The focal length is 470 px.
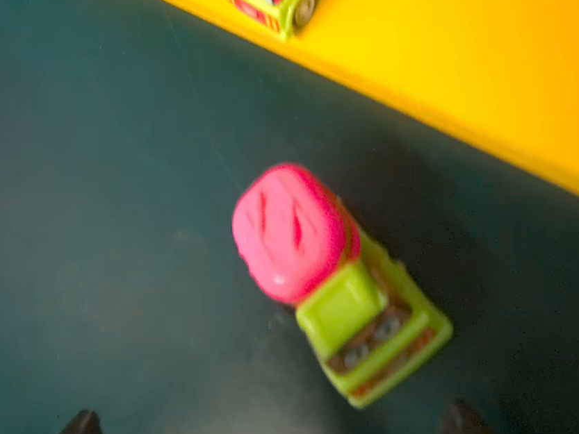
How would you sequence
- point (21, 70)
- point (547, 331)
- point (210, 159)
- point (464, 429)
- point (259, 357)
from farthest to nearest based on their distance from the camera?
point (21, 70)
point (210, 159)
point (259, 357)
point (547, 331)
point (464, 429)

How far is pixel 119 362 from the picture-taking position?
0.158 m

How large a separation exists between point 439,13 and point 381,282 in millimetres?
73

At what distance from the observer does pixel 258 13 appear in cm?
14.1

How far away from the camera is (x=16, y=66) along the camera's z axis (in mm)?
225

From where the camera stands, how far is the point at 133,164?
0.177 metres

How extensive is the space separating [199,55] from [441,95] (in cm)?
9.4

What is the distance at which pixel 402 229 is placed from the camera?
13.2cm

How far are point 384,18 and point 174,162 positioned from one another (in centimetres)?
8.5

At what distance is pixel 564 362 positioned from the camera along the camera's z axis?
0.112 m

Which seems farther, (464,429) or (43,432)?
(43,432)

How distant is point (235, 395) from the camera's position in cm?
14.0

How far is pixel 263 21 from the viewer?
14.3cm

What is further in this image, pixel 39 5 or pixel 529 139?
pixel 39 5

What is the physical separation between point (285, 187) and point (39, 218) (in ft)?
0.449

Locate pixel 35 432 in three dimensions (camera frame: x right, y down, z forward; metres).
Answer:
(-0.091, 0.071, 0.166)

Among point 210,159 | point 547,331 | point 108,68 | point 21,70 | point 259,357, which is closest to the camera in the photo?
point 547,331

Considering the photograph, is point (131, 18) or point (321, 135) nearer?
point (321, 135)

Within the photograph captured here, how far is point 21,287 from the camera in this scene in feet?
0.609

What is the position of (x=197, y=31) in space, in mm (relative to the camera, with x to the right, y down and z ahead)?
(-37, -70, 179)

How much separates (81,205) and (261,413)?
0.105 metres

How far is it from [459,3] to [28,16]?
21.7 centimetres

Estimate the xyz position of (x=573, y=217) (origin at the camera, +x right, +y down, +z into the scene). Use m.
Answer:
(0.067, -0.001, 0.116)
